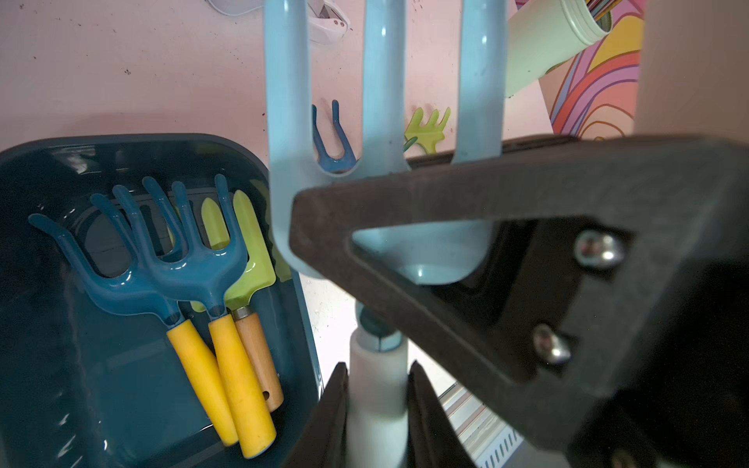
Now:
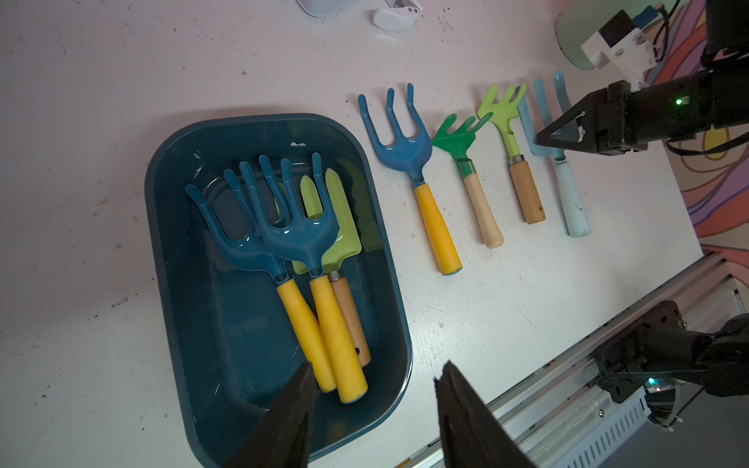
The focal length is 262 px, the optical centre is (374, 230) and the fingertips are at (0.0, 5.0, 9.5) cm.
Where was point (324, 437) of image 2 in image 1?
out of view
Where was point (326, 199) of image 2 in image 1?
[234, 225]
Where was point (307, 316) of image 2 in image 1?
[205, 363]
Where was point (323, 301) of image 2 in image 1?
[224, 346]
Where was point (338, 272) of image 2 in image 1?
[246, 307]
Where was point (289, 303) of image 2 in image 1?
[183, 350]
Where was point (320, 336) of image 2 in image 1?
[220, 385]
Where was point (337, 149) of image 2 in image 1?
[248, 171]
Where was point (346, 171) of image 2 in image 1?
[259, 193]
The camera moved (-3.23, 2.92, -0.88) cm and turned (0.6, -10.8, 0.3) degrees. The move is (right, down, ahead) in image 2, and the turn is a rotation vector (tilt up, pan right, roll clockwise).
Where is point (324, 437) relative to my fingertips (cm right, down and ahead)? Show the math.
In image 1: out of view, so can't triangulate
Depth by eye ~ 20.0 cm
Right of the camera ~ -3.9 cm
Down from the camera ~ 14.9 cm
Offset = (right, down, depth) - fingertips = (-3.9, 14.9, 20.0) - (0.0, 5.0, 9.5) = (-3.9, 9.9, 10.5) cm
Between the fingers? no
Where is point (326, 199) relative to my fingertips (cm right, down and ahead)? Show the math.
In image 1: (234, 225)
Lens distortion: small
With the camera's turn undone = (234, 225) rotated by (-0.6, 10.8, -0.3) degrees = (292, 229)
Parallax in x = 292 - 326 = -34 px
Pixels from centre = 292 - 374 = -82 px
Depth = (focal length * move right - pixels from centre * move ahead) / parallax = (262 * (-3.23) - (-82) * (-0.88)) / (-34) = (-846.26 - 72.16) / (-34) = -918.42 / (-34) = 27.0 cm
Right of the camera ~ -4.9 cm
Down from the camera ~ -3.0 cm
Offset = (right, down, depth) - fingertips = (-4.9, -3.0, 27.0) - (0.0, 5.0, 9.5) = (-4.9, -8.0, 17.5) cm
Between the fingers? no
